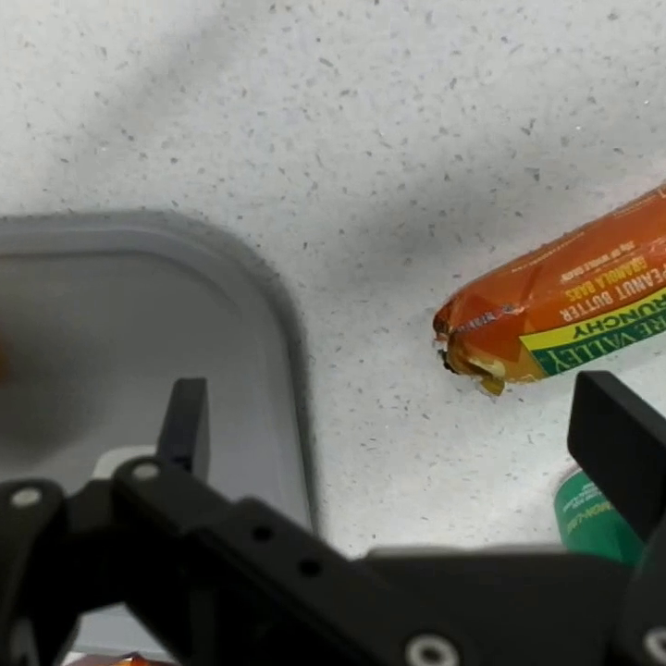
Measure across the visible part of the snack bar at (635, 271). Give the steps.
Actual span ≈ 4.3 cm
Edge pixels: (611, 212), (661, 331)
Span in pixels = √((661 − 611)² + (331 − 212)²) = 129 px
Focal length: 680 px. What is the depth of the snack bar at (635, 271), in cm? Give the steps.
Depth = focal length × actual span / span in pixels = 680 × 4.3 / 129 = 22.7 cm
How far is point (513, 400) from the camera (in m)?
0.283
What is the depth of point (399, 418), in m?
0.299
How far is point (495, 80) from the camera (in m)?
0.212
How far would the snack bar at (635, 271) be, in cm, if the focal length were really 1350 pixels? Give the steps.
Depth = focal length × actual span / span in pixels = 1350 × 4.3 / 129 = 45.0 cm
